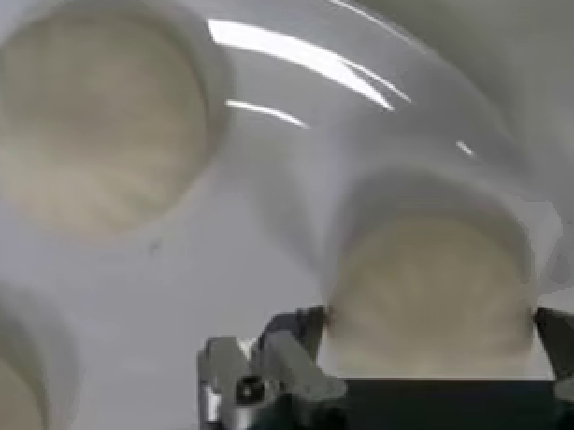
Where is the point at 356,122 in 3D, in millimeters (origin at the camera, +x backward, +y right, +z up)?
(-237, 27, 36)

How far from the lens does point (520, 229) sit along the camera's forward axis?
229 millimetres

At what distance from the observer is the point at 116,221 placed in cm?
22.8

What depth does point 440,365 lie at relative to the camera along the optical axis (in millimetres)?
223

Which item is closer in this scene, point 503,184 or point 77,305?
point 503,184

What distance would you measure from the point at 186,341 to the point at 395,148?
0.370ft

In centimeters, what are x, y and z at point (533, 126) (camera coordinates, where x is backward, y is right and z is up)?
(-24.4, 10.4, 3.7)

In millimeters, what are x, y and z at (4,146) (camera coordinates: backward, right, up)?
(-217, -89, 23)

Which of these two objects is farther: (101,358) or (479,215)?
(101,358)

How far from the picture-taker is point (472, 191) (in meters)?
0.232

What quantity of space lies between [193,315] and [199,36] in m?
0.108

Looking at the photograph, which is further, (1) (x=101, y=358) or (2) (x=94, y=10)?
(1) (x=101, y=358)

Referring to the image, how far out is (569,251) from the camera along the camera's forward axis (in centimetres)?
22.3

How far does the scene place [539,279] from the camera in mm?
229

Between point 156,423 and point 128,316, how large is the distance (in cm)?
4.4

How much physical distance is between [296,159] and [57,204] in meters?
0.085

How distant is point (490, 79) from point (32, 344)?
210mm

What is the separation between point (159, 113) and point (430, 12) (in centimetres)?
11.7

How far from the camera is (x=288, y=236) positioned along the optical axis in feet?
0.820

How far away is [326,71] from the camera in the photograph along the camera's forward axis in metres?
0.233

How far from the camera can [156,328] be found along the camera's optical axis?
258mm
